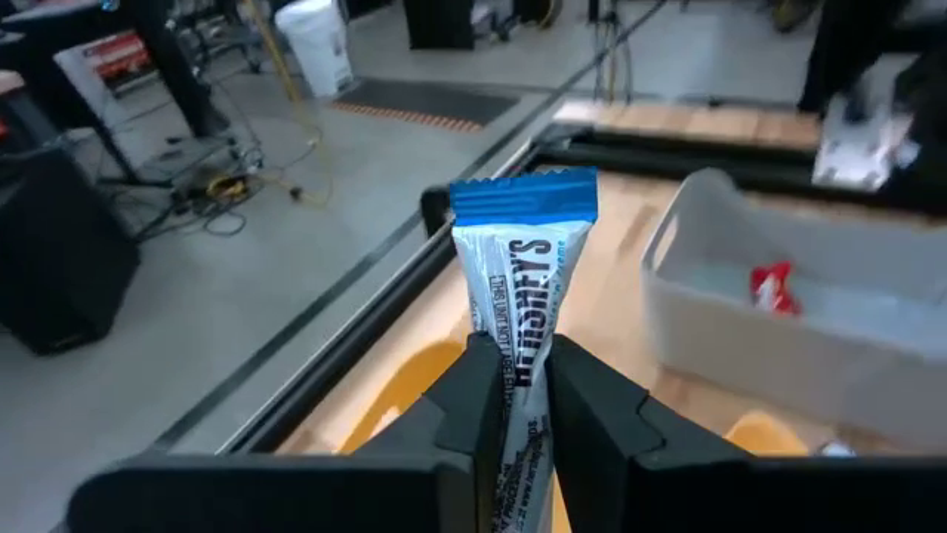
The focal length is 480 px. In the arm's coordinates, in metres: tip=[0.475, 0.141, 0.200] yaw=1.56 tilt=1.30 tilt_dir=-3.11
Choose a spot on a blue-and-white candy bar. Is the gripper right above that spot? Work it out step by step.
Blue-and-white candy bar: at (521, 282)
Going straight down, the gripper lands at: (522, 354)
Gap right in the image ≈ 0.002 m
Gap up in the image ≈ 0.001 m
Image right, in the arm's axes = (cos(yaw), sin(yaw)) = (cos(1.56), sin(1.56)) = (0.011, 1.000)
Image up, in the arm's axes = (-sin(yaw), cos(yaw)) = (-1.000, 0.011)
Move = gap right × image right + gap up × image up = 0.002 × (0.011, 1.000) + 0.001 × (-1.000, 0.011) = (-0.001, 0.002) m
New position = tip + move = (0.475, 0.141) + (-0.001, 0.002) = (0.474, 0.143) m
Distance to move = √((-0.001)² + 0.002²) = 0.002 m
Lined up (within 0.02 m)? 0.002 < 0.02, so yes
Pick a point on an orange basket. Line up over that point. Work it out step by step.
Orange basket: at (394, 388)
Going straight down, the gripper lands at: (522, 354)
Gap right in the image ≈ -0.076 m
Gap up in the image ≈ 0.101 m, after correcting for the viewing angle (in raw pixels, the point is below the landing spot)
Image right, in the arm's axes = (cos(yaw), sin(yaw)) = (cos(1.56), sin(1.56)) = (0.011, 1.000)
Image up, in the arm's axes = (-sin(yaw), cos(yaw)) = (-1.000, 0.011)
Move = gap right × image right + gap up × image up = -0.076 × (0.011, 1.000) + 0.101 × (-1.000, 0.011) = (-0.102, -0.075) m
New position = tip + move = (0.475, 0.141) + (-0.102, -0.075) = (0.373, 0.066) m
Distance to move = √((-0.102)² + (-0.075)²) = 0.127 m
Already lined up (within 0.02 m)? 0.127 ≥ 0.02, so no
